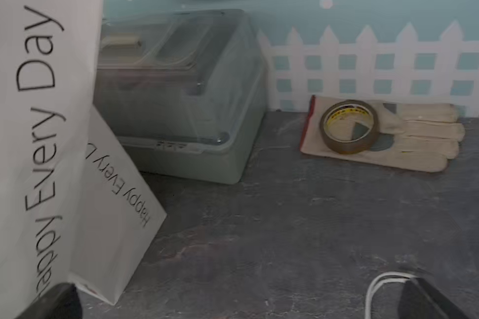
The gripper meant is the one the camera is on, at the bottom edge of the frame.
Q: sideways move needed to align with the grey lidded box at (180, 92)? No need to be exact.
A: Left by 8 centimetres
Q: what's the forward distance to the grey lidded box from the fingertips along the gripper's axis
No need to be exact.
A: Approx. 37 centimetres
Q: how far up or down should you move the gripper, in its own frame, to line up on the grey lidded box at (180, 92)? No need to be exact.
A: Down by 8 centimetres
